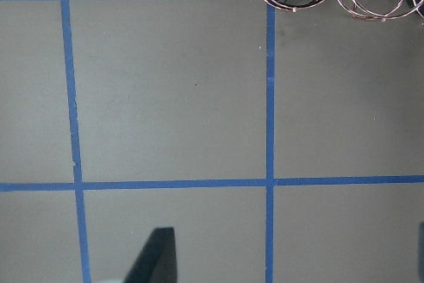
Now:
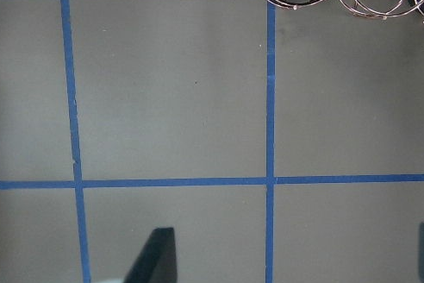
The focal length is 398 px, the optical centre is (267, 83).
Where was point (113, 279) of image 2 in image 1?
[113, 279]
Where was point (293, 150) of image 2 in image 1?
[293, 152]
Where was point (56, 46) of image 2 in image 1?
[56, 48]
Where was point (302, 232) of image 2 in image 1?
[301, 234]
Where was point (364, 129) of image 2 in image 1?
[363, 131]
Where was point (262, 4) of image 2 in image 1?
[261, 6]
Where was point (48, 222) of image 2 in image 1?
[48, 224]
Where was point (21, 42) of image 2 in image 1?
[22, 44]
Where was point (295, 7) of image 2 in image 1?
[294, 9]
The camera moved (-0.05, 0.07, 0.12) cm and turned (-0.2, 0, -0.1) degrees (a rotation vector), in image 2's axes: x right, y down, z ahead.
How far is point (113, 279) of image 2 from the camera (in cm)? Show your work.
Match in image 1: (113, 279)
Lens distortion: small
Without the rotation = (113, 279) rotated by (0.2, 0, 0.1) degrees = (113, 277)
Parallax in y = 277 - 279 = -2 px, too small to triangulate
Depth: about 53.3 cm
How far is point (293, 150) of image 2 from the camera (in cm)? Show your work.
Match in image 1: (293, 152)
Lens distortion: small
Without the rotation = (293, 152) rotated by (0.2, 0, 0.1) degrees = (293, 151)
Parallax in y = 151 - 150 = 1 px, too small to triangulate
Depth: about 51.3 cm
